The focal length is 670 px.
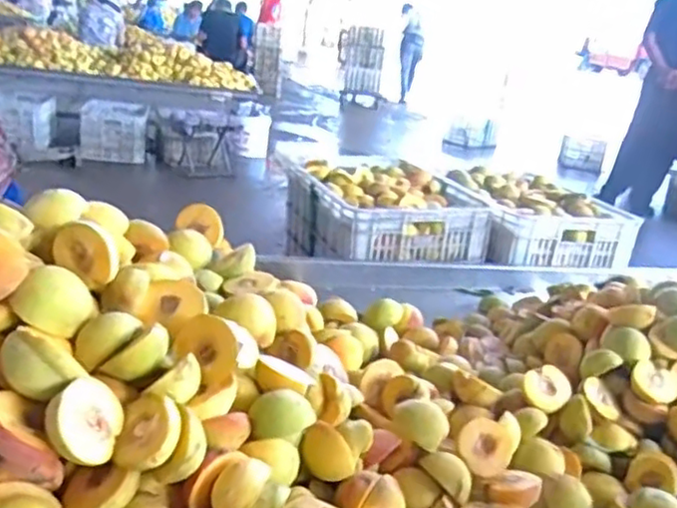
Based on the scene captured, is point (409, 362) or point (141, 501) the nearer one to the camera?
point (141, 501)

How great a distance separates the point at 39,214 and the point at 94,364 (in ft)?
0.681

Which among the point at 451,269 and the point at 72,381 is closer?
the point at 72,381

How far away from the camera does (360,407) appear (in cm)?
77.0

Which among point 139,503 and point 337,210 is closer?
point 139,503

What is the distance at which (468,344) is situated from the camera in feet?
3.333

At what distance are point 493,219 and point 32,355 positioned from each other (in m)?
1.091

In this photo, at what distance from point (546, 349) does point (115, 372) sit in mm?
661

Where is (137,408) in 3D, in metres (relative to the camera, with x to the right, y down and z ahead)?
(-0.162, 0.125, 0.551)

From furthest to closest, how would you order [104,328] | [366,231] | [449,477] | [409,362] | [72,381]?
[366,231]
[409,362]
[449,477]
[104,328]
[72,381]

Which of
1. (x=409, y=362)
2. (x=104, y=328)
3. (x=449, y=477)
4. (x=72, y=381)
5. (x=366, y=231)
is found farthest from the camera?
(x=366, y=231)

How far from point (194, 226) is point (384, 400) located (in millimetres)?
352

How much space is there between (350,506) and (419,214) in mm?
854

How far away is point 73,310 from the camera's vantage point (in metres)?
0.588

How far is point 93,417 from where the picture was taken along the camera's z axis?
0.519 meters

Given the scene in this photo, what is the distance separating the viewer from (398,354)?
3.020 ft

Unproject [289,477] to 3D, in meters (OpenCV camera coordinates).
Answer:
(-0.043, 0.200, 0.601)

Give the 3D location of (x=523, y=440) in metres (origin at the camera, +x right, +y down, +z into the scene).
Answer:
(0.218, 0.219, 0.773)

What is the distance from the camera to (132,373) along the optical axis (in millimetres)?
562

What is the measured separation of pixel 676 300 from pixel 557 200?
0.833 meters

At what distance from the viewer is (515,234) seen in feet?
4.699

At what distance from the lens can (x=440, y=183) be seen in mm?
1618

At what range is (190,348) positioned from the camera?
618 millimetres
